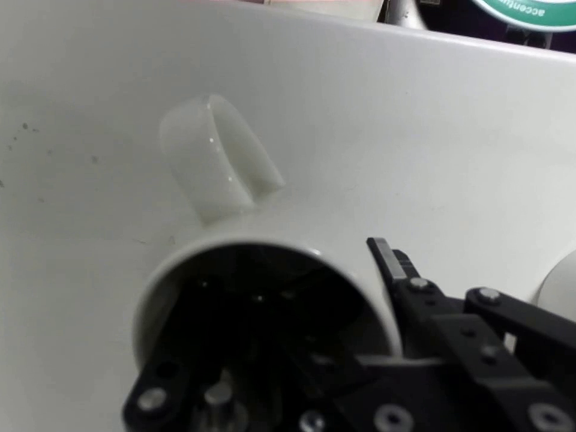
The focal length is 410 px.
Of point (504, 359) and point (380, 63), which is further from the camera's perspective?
point (380, 63)

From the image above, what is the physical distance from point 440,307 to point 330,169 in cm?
11.2

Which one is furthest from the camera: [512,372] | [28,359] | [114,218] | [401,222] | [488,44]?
[28,359]

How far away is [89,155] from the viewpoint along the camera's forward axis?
227mm

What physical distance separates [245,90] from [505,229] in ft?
0.487

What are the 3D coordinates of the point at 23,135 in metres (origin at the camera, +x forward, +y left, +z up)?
(0.228, 0.149, 0.045)

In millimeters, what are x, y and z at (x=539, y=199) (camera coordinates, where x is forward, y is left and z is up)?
(202, -122, 8)

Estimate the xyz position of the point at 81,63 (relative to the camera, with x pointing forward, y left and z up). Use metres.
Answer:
(0.212, 0.107, 0.080)

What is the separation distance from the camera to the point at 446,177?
20.5 cm

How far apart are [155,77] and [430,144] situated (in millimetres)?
142

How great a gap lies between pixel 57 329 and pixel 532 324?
27.2 cm

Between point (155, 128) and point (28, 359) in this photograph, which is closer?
point (155, 128)

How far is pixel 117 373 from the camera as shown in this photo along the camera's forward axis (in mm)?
273

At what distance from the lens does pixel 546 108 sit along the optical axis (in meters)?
0.190

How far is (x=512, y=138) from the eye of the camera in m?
0.196

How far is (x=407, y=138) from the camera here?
0.202 meters

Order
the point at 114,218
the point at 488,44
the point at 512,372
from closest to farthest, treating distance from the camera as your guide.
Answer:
the point at 512,372
the point at 488,44
the point at 114,218

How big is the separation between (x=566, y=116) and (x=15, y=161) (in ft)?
0.946

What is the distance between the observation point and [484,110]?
194 millimetres

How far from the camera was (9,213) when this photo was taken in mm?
245

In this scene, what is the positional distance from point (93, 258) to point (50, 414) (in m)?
0.137

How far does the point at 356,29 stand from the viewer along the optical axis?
19.0cm
